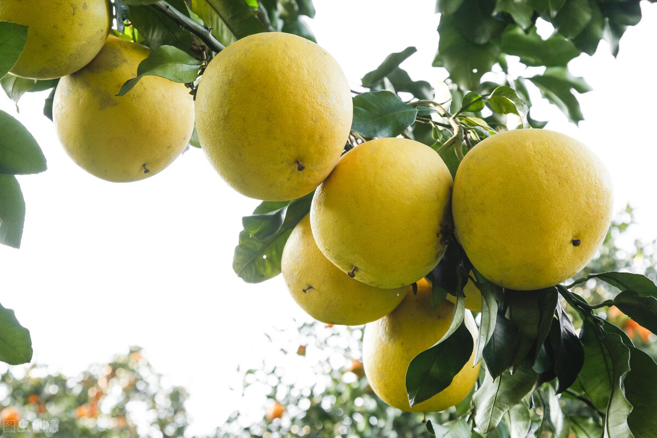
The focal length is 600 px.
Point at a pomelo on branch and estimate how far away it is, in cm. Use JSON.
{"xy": [273, 115], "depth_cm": 52.5}
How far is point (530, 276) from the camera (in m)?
0.54
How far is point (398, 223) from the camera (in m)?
0.55
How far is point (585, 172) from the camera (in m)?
0.53
